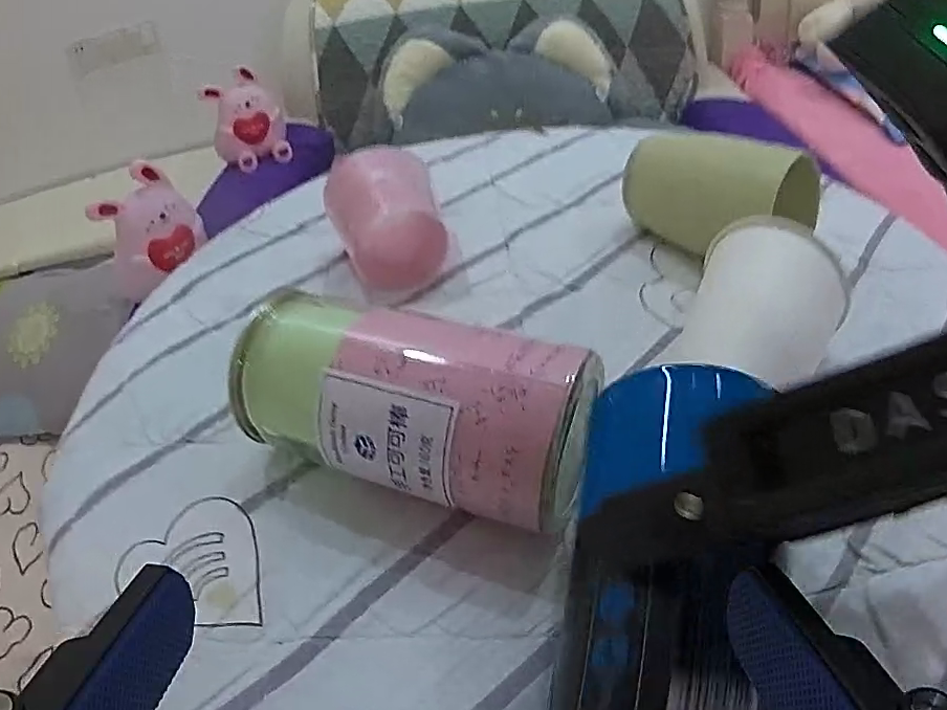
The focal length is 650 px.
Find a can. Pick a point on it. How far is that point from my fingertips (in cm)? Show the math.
Where the fingertips would meet: at (455, 552), depth: about 13.1 cm
Can: at (456, 415), depth: about 20.3 cm
Ahead = object depth - fingertip depth = 20.3 - 13.1 = 7.2 cm
Right of the fingertips: about 0.0 cm
Down from the fingertips: about -2.5 cm
Distance = sqrt(ahead^2 + right^2 + down^2) = sqrt(7.2^2 + 0.0^2 + (-2.5)^2) = 7.6 cm
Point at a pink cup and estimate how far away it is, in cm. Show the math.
Position in the image: (379, 202)
Opposite edges: (338, 235), (435, 203)
Size in pixels = sqrt((435 - 338)^2 + (235 - 203)^2) = 102 px
Actual size: about 5.5 cm
Depth = focal length * actual size / size in pixels = 650 * 5.5 / 102 = 35.0 cm
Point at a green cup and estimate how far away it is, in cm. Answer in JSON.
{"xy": [688, 187], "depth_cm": 32.2}
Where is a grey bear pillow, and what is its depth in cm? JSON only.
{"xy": [7, 368], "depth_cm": 89.7}
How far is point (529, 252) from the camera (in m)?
0.370
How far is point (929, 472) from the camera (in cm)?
7.1
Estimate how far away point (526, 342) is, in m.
0.216
